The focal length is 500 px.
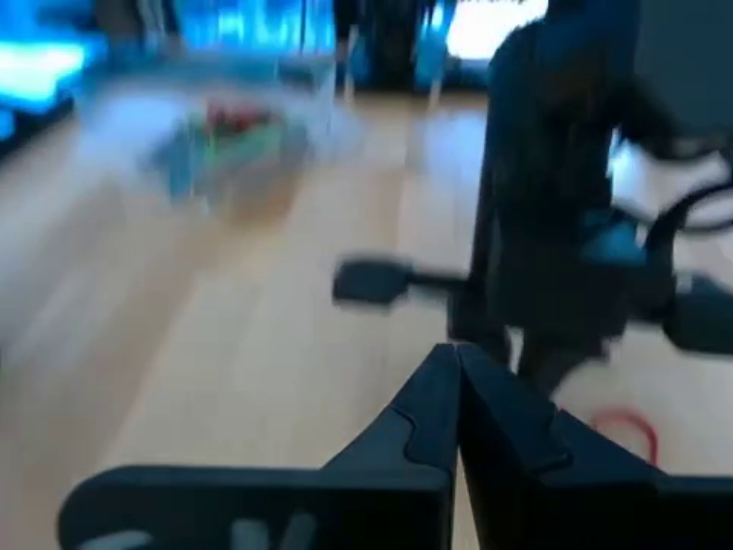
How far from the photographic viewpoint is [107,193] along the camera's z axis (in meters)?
0.45

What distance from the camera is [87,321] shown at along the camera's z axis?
1.076ft

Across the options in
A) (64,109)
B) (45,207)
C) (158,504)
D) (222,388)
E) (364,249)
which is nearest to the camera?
(158,504)

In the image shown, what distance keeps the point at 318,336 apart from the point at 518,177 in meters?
0.17

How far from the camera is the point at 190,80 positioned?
644 millimetres

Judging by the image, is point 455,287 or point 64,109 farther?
point 64,109

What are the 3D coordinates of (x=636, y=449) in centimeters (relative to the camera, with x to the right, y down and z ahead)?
(14.1, 9.2, 24.9)

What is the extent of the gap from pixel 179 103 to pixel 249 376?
1.417ft

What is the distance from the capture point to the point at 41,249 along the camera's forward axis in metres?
0.39

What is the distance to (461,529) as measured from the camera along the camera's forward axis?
0.22 meters

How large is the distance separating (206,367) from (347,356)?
0.273ft

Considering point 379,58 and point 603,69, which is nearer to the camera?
point 603,69

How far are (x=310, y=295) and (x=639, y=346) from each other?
0.712 ft

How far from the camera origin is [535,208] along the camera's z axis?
0.19 metres

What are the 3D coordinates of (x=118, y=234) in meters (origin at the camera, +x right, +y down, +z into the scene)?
(-0.196, -0.032, 0.401)

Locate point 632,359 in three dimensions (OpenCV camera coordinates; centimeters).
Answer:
(16.5, 5.3, 29.5)

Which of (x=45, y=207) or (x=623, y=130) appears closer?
(x=623, y=130)

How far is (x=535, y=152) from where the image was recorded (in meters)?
0.19

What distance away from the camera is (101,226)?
0.41 m

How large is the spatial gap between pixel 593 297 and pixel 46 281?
358mm

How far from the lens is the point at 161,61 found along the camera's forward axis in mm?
661

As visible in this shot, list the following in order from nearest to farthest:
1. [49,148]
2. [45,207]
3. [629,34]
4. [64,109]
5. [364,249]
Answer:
[629,34] < [364,249] < [45,207] < [49,148] < [64,109]

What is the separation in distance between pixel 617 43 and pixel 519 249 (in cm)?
7.1
